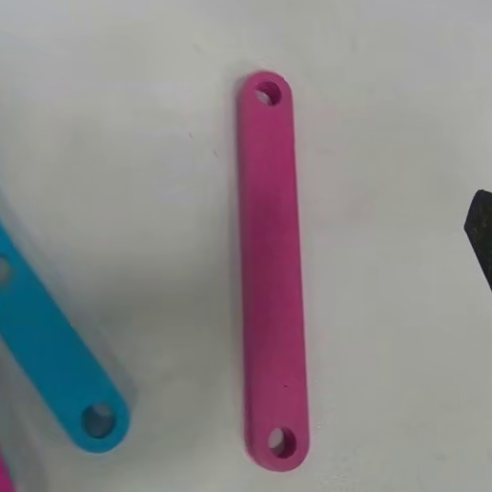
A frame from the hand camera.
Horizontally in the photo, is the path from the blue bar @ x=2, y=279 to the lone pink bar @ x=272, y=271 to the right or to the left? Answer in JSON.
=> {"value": "right"}
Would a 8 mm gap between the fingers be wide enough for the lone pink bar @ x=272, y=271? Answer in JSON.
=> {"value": false}
